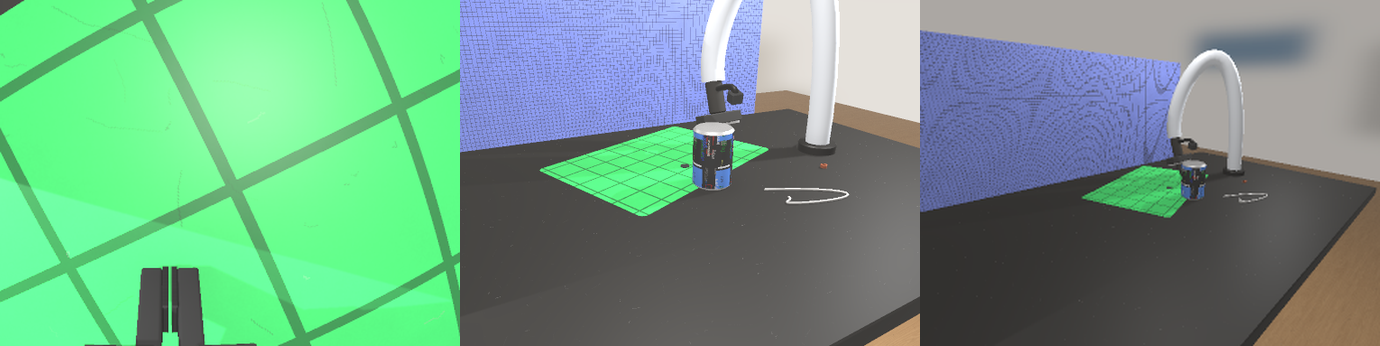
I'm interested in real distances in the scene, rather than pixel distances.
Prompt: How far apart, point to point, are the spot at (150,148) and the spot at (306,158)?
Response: ~4 centimetres

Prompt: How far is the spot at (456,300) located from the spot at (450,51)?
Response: ~8 centimetres

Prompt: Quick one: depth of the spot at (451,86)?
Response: ~12 centimetres

